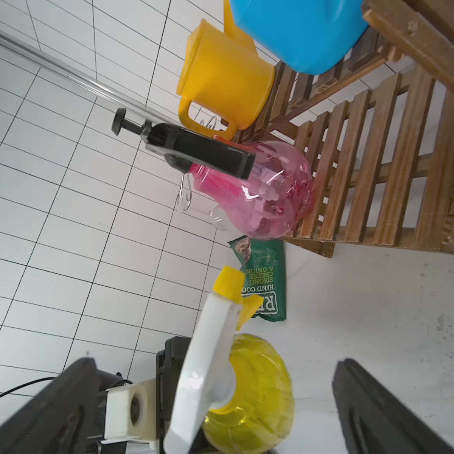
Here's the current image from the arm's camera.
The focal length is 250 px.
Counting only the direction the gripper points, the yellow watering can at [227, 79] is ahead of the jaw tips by 13.1 inches.
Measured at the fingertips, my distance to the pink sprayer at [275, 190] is 11.5 inches.
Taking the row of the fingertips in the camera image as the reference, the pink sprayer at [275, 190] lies above it.
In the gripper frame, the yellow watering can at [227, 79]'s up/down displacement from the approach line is 4.0 inches up.
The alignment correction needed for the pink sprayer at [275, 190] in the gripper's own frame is 3.2 inches right and 1.1 inches down.
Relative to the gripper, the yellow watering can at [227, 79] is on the right.
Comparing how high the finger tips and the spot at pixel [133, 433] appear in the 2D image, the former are higher.
